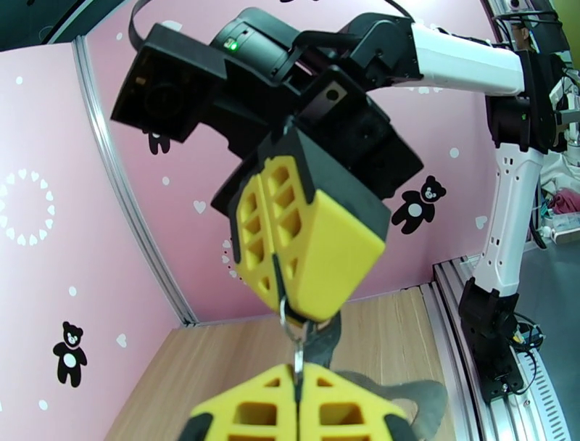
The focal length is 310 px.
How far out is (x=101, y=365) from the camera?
1.790ft

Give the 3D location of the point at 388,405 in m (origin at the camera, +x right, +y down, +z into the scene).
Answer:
(0.023, 0.046, 0.065)

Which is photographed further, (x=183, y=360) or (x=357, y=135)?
(x=183, y=360)

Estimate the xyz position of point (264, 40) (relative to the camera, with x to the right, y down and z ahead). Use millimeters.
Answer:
(-21, -121, 169)

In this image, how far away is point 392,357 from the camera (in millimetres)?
486

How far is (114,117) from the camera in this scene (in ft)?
0.35

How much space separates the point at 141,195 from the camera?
2.562ft

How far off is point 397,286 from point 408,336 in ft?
0.74

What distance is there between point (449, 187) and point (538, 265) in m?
0.28

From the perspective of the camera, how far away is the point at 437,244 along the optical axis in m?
0.68

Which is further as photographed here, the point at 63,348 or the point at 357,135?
the point at 63,348

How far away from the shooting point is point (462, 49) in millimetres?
207

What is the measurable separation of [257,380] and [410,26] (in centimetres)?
24.7

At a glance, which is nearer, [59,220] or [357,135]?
[357,135]

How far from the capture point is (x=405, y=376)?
1.424 feet

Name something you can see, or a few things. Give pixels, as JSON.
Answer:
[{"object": "ring", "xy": [288, 319]}]

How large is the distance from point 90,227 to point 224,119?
0.71m

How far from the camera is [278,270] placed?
106mm
